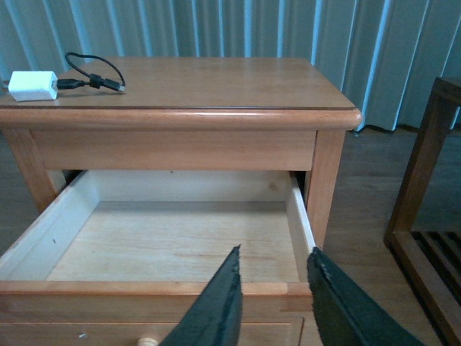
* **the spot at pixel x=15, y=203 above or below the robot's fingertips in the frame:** above
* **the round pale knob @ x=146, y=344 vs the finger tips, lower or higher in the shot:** lower
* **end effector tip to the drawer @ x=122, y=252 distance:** 39.1 cm
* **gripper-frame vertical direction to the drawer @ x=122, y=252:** down
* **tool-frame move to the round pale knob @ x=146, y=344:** left: 9.9 cm, down: 19.8 cm, forward: 9.2 cm
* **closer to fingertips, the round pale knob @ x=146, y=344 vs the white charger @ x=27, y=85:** the round pale knob
